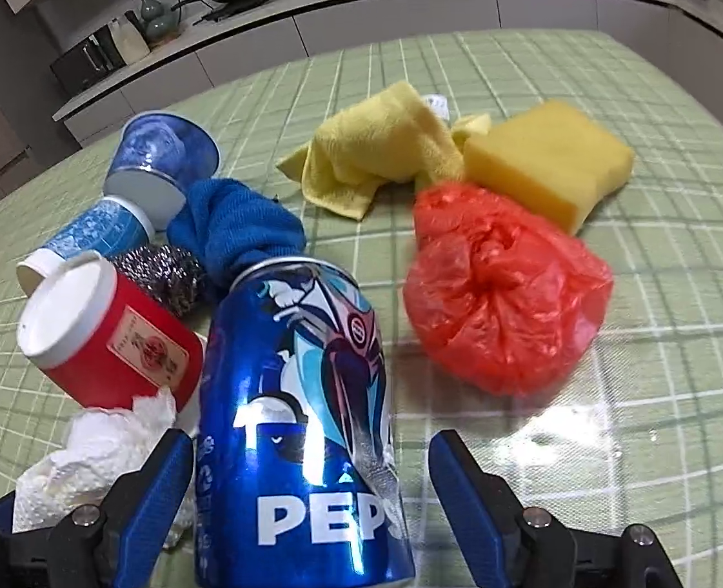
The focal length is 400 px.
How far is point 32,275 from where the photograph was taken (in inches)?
6.65

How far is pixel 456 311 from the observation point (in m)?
0.127

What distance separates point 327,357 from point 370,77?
13.61 inches

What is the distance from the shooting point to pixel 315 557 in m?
0.071

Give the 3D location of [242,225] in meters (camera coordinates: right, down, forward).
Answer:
(-0.054, -0.032, 0.177)

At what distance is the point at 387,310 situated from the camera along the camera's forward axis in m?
0.183

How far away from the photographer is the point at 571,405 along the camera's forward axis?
137 mm

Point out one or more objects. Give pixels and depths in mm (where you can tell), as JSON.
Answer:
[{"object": "green checked tablecloth", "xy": [659, 403]}, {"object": "steel scourer", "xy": [157, 273], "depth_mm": 183}, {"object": "crumpled yellow cloth", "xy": [376, 144], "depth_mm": 196}, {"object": "yellow sponge", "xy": [550, 157], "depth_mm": 172}, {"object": "bunched blue cloth", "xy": [233, 221], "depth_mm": 179}]

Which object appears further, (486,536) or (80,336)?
(80,336)

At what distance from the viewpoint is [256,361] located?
10.2 centimetres

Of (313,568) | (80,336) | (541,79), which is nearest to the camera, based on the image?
(313,568)

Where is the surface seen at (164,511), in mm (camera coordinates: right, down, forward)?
(-47, 53, 77)

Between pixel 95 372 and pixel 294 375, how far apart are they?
80 mm

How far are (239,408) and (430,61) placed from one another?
0.392 meters

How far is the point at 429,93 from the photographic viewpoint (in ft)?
1.015

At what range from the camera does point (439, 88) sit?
31.2 centimetres

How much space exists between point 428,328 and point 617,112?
281mm

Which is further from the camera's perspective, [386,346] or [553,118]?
[553,118]
